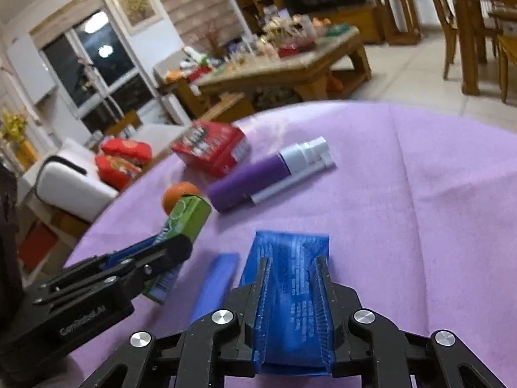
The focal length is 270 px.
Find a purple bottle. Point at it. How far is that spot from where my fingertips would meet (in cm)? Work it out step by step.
Where the fingertips would meet: pixel (290, 277), depth: about 12.9 cm
Purple bottle: pixel (297, 162), depth: about 21.8 cm
Ahead = object depth - fingertip depth = 21.8 - 12.9 = 8.9 cm
Right of the fingertips: about 0.6 cm
Down from the fingertips: about -7.1 cm
Total distance = sqrt(ahead^2 + right^2 + down^2) = sqrt(8.9^2 + 0.6^2 + (-7.1)^2) = 11.4 cm
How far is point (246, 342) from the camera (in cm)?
7.2
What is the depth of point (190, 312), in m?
0.171
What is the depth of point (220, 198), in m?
0.222
